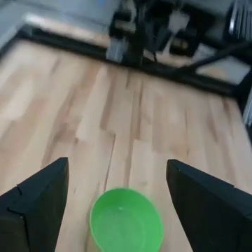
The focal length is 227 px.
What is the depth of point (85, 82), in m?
0.706
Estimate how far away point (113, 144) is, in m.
0.573
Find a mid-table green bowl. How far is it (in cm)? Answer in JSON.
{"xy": [127, 220], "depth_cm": 42.3}
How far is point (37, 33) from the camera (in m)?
0.841
